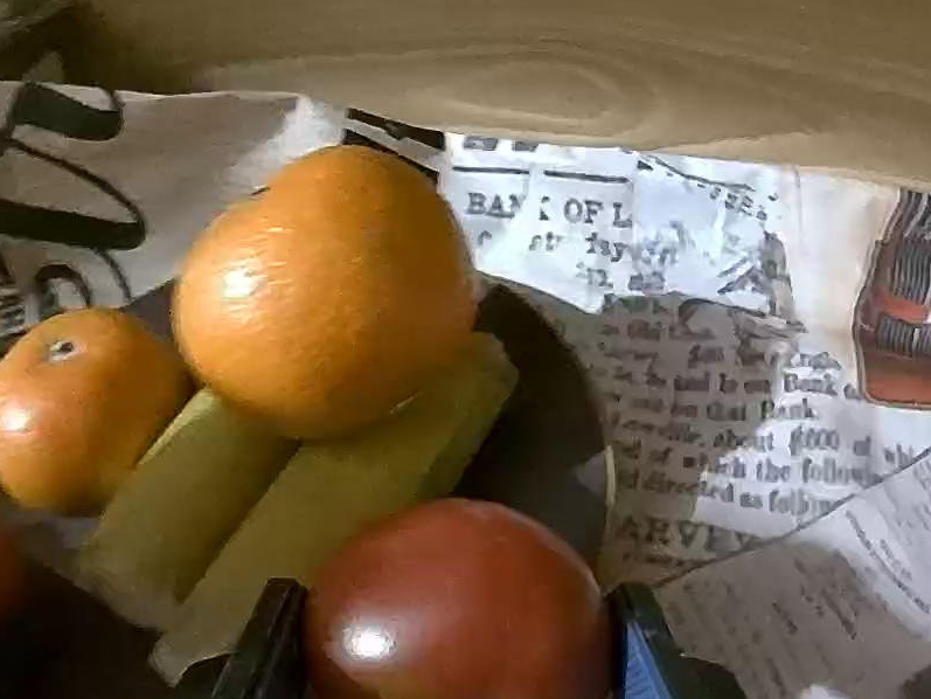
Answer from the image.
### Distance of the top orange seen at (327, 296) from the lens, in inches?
Around 5.1 in

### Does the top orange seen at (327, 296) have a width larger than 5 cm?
Yes

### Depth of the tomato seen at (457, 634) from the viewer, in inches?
Around 3.8 in

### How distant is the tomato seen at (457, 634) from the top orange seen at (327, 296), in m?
Around 0.066 m

